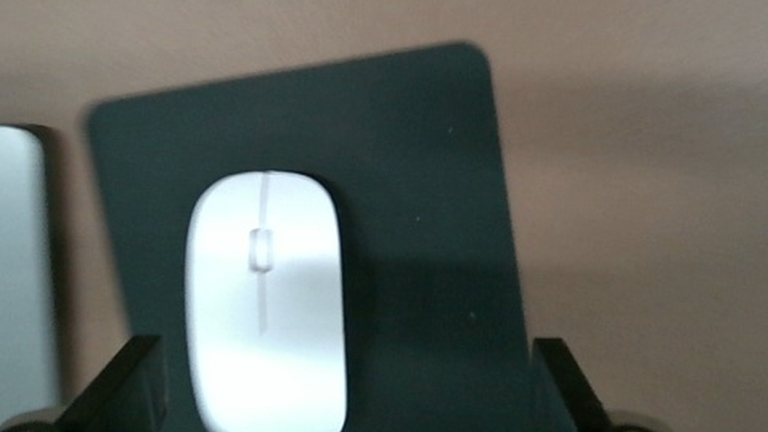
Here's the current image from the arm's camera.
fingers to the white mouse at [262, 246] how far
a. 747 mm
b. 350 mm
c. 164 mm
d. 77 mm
d.

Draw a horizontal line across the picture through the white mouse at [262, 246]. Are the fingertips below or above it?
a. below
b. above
a.

